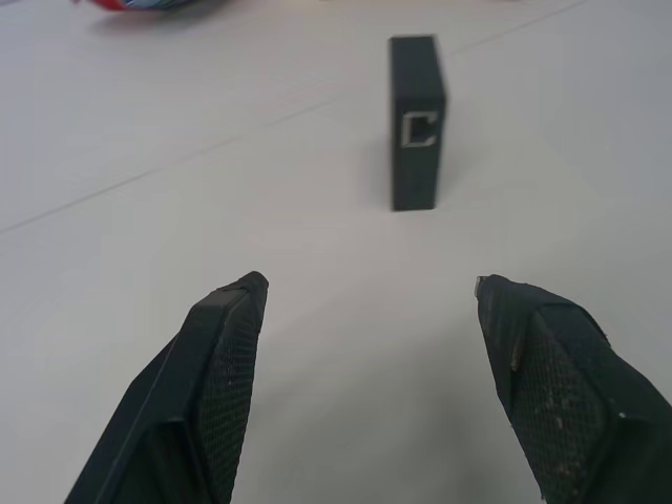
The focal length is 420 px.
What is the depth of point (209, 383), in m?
0.064
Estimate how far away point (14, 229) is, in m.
0.225
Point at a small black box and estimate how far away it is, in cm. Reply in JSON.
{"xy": [421, 99], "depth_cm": 15.0}
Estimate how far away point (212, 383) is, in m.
0.065
